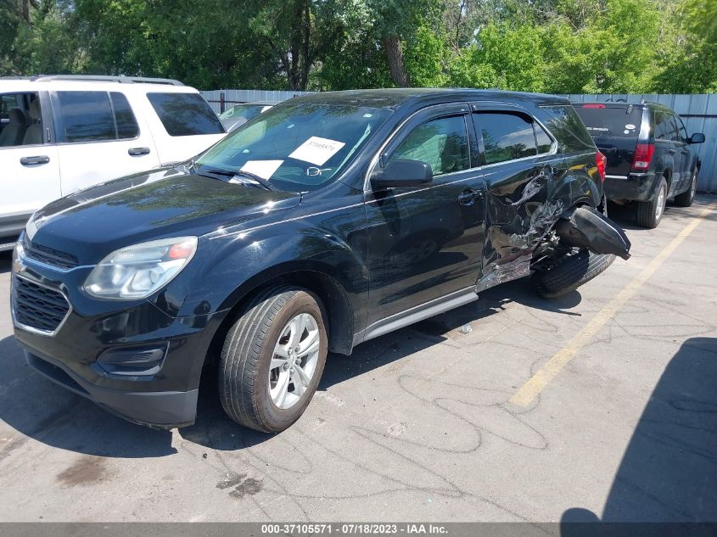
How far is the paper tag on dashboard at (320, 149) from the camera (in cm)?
412.9
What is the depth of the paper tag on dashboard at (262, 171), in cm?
417.2
